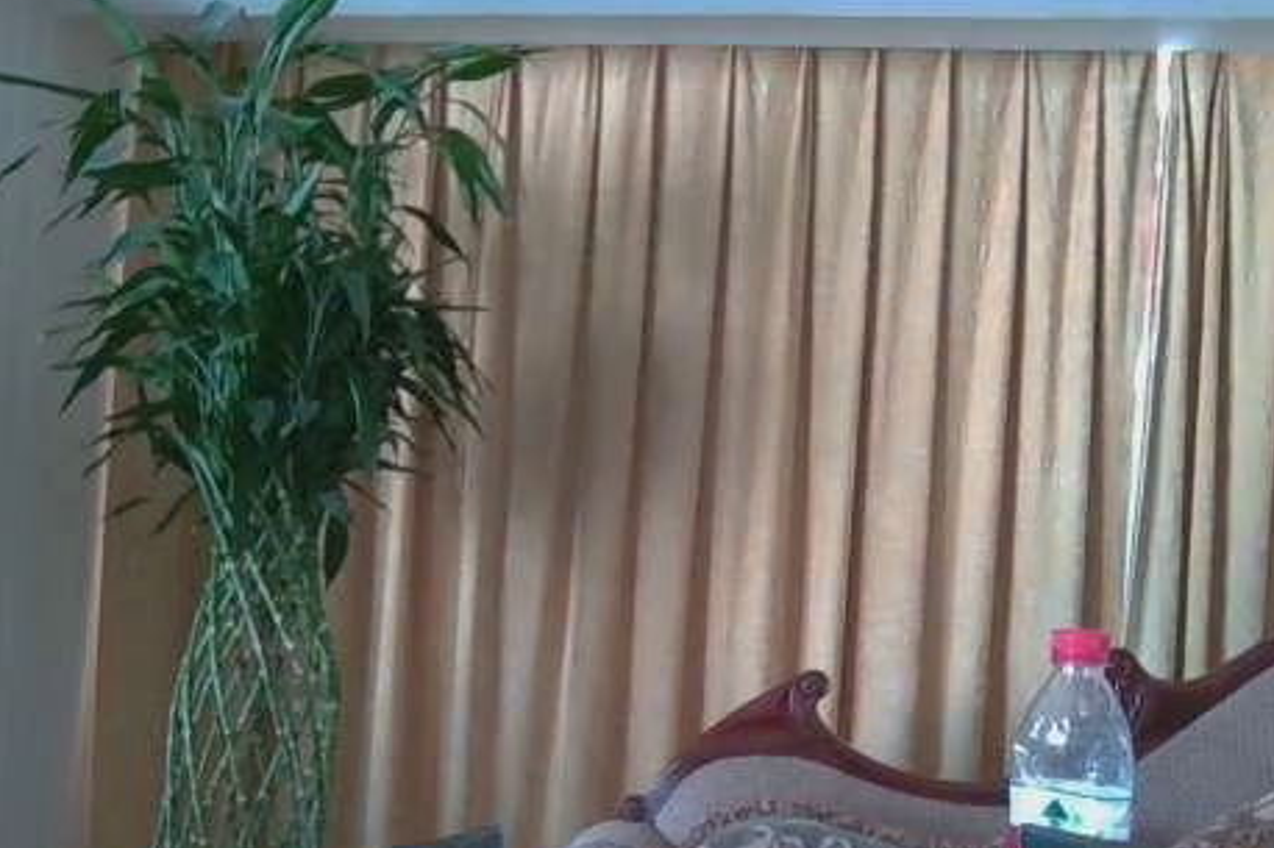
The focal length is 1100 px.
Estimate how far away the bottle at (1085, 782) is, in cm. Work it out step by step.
Real size ≈ 6.5 cm
Edge pixels: (1011, 779), (1133, 784)
Apparent size = √((1133 - 1011)² + (784 - 779)²) = 122 px
Distance from the camera = focal length × real size / apparent size = 1100 × 6.5 / 122 = 58.6 cm
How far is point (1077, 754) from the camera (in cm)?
60.3
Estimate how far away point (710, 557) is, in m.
2.617
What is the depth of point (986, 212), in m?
2.543
